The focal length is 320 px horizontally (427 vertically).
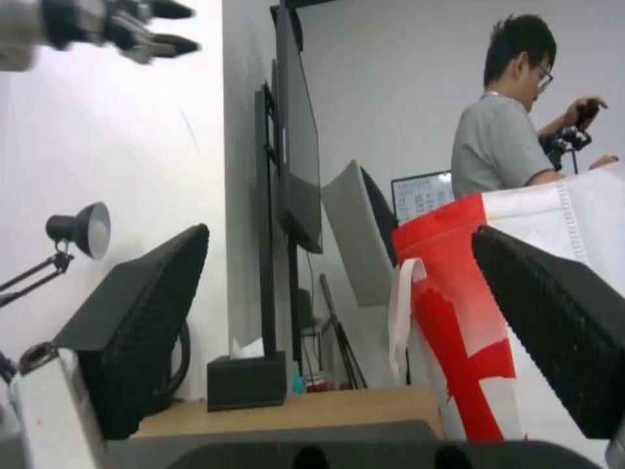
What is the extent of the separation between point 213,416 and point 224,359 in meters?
0.114

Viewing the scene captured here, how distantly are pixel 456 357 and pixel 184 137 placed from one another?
3.349 ft

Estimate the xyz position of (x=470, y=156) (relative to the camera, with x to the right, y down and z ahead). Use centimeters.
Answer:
(54.2, -20.1, 109.9)

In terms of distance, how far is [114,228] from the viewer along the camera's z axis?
107.8cm

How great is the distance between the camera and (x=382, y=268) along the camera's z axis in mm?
1955

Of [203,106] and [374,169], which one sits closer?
[203,106]

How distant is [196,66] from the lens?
1109 millimetres

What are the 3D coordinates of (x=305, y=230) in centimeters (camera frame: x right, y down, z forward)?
(-3.9, -0.9, 123.5)

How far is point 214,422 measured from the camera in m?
0.752

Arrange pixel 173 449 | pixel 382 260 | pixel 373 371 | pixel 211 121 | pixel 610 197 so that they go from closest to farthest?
pixel 610 197, pixel 173 449, pixel 211 121, pixel 382 260, pixel 373 371

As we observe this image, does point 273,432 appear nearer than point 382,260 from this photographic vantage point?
Yes

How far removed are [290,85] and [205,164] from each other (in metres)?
0.350

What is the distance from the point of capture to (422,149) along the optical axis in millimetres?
3400

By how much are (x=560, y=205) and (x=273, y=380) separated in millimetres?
702

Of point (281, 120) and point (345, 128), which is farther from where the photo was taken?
point (345, 128)

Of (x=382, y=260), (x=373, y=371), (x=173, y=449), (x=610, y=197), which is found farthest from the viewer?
(x=373, y=371)

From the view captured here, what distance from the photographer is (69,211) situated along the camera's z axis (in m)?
1.117

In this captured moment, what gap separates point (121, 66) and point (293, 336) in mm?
1103

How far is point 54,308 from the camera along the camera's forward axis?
1036mm

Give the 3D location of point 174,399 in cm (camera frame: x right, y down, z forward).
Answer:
(-43.7, 38.7, 96.6)

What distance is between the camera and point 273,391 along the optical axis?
83.2cm

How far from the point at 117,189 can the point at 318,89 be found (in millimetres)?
2964

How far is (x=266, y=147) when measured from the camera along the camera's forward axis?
46.80 inches
